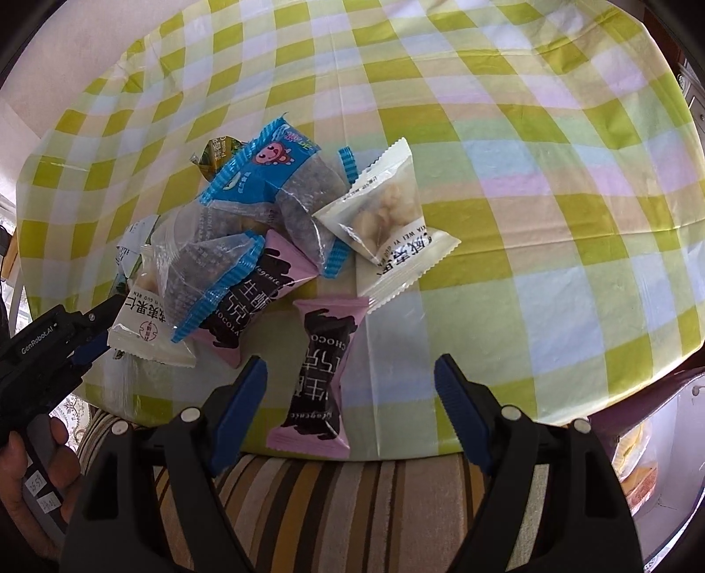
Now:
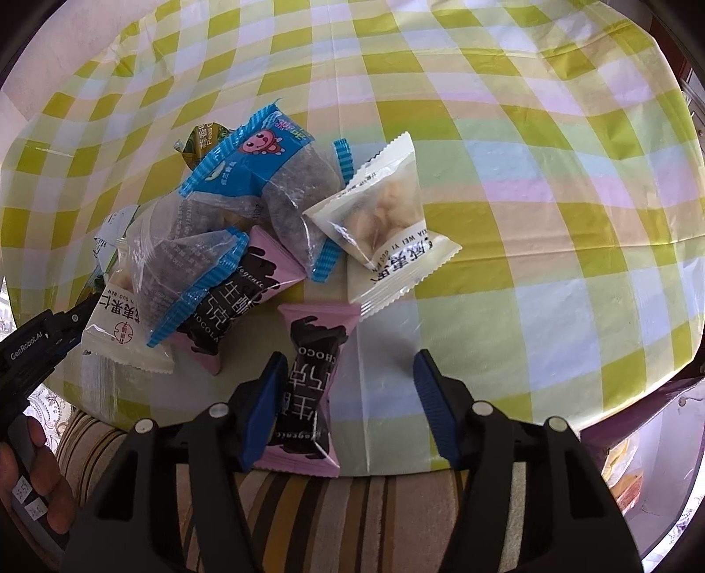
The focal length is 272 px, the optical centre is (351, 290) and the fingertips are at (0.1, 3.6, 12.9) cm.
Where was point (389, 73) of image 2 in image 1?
[389, 80]
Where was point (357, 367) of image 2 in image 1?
[367, 355]
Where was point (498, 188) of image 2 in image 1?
[495, 185]
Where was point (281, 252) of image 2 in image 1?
[294, 252]
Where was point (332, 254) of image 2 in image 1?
[342, 252]
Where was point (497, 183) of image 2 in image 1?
[494, 179]
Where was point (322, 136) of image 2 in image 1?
[328, 145]
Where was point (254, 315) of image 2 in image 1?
[272, 310]
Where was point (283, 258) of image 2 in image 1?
[296, 258]
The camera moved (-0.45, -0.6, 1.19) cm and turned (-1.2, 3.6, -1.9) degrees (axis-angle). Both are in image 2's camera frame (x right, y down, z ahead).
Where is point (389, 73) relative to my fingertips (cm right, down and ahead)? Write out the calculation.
In image 1: (389, 80)
Lens distortion: too large to triangulate
Depth ≈ 19.7 cm
Right of the camera ≈ 3.6 cm
Down from the camera ≈ -20.7 cm
From the fingertips = (right, down, depth) - fingertips = (3.6, -20.7, 19.7) - (0.1, 3.6, 12.9) = (3.5, -24.3, 6.8) cm
Would the fingertips close on that exact spot? no
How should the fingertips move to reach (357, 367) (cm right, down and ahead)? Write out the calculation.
In image 1: (367, 355)
Lens distortion: small
With the camera's turn undone = (367, 355) rotated by (1.2, -3.6, 1.9) degrees = (348, 349)
Parallax in y = 349 - 367 = -18 px
Pixels from centre = 349 - 290 = 59 px
Depth = (focal length × move down - pixels from centre × move ahead) / parallax = (272 × (-0.6) - 59 × 1.19) / (-18) = (-163.2 - 70.21) / (-18) = -233.41 / (-18) = 13.0 cm
Right of the camera = (x - centre x) × depth / focal length = (357 - 351) × 13.0 / 272 = 0.3 cm
Down from the camera = (y - centre y) × depth / focal length = (367 - 290) × 13.0 / 272 = 3.7 cm
From the fingertips = (right, down, depth) - fingertips = (0.3, 3.7, 13.0) - (0.1, 3.6, 12.9) = (0.2, 0.1, 0.1) cm
Would the fingertips close on that exact spot? yes
